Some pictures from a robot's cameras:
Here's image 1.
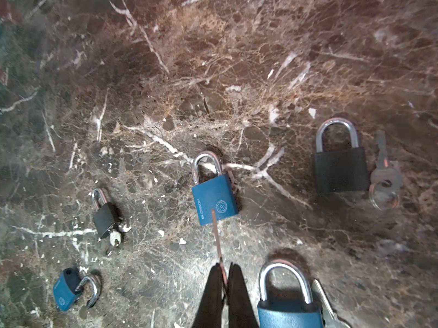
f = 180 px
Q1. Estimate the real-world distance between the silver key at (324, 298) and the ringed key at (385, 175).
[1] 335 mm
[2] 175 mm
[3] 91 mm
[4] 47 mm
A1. [3] 91 mm

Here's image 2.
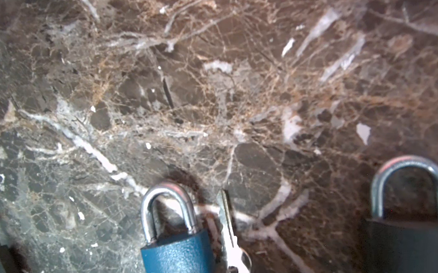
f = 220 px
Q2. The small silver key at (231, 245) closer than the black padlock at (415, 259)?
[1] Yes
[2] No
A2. [2] No

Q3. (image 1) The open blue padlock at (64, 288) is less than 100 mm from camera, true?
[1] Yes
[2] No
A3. [2] No

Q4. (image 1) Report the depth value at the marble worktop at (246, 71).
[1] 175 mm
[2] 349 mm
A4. [1] 175 mm

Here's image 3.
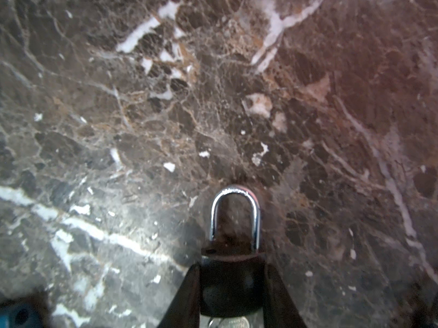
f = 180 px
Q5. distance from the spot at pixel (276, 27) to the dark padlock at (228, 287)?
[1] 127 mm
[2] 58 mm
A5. [1] 127 mm

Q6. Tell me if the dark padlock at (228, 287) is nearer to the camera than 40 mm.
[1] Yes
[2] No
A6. [2] No

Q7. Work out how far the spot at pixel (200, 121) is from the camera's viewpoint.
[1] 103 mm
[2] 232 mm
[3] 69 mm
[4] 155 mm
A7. [1] 103 mm

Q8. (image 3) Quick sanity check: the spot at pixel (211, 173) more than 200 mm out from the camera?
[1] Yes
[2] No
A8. [2] No

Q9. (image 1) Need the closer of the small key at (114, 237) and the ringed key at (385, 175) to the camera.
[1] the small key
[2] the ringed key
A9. [2] the ringed key

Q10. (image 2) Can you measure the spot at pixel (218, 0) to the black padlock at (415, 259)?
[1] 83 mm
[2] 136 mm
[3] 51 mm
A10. [2] 136 mm

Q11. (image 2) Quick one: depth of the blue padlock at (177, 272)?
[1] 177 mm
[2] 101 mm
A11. [2] 101 mm

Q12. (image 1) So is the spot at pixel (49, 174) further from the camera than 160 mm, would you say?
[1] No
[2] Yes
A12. [2] Yes

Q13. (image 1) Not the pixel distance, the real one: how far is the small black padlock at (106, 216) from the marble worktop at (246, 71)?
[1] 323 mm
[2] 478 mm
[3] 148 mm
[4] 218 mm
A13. [4] 218 mm

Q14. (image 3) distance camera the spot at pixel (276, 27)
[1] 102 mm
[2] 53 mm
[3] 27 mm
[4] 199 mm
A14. [1] 102 mm

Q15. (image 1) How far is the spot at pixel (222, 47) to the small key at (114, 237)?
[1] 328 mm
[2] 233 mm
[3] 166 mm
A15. [2] 233 mm

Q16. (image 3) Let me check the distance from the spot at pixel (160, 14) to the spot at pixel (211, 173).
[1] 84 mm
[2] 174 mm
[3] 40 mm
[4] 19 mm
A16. [1] 84 mm

